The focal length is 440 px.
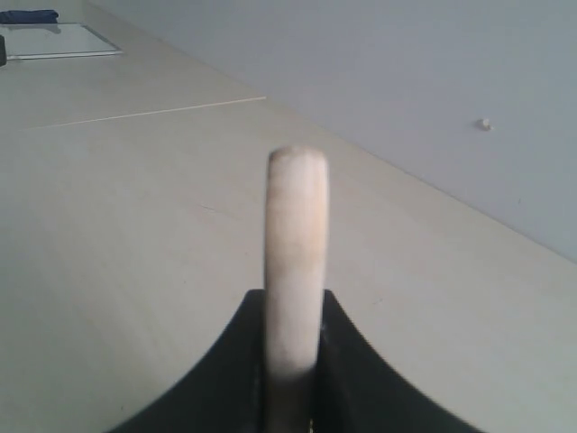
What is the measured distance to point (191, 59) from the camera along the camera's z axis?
1.288 metres

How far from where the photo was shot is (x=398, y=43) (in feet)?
2.342

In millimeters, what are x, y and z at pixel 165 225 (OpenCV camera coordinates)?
(-156, 32, 569)

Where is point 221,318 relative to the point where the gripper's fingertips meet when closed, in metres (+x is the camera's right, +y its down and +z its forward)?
(-0.065, 0.086, 0.321)

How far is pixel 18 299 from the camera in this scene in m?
0.439

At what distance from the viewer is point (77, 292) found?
45.4 cm

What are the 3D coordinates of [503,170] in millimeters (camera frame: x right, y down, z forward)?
(302, -42, 626)

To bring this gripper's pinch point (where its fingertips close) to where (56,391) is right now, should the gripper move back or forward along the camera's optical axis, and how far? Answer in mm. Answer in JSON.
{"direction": "forward", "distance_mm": 239}

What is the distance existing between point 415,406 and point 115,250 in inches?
19.57

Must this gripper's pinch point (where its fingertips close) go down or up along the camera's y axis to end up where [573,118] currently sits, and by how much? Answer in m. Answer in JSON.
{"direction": "up", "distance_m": 0.130}

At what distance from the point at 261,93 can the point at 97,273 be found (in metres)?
0.673

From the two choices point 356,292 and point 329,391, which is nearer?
point 329,391

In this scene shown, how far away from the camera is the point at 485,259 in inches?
22.70

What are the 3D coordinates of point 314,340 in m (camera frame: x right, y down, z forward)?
(0.005, 0.027, 0.087)

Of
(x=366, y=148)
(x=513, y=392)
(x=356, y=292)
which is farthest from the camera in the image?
(x=366, y=148)

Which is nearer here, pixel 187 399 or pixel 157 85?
pixel 187 399

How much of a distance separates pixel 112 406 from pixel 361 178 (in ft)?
1.672

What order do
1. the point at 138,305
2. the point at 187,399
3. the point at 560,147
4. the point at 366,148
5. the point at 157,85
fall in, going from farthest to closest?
the point at 157,85, the point at 366,148, the point at 560,147, the point at 138,305, the point at 187,399

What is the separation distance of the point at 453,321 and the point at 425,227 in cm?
18.0

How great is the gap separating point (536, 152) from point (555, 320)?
0.217 meters

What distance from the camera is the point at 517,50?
57.2 cm

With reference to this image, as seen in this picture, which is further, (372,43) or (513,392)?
(372,43)

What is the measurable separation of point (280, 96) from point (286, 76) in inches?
2.05

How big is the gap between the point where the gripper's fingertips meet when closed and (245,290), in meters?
0.368

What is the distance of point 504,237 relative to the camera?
0.627 metres

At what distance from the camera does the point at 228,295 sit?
18.51 inches

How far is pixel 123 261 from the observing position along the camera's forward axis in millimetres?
501
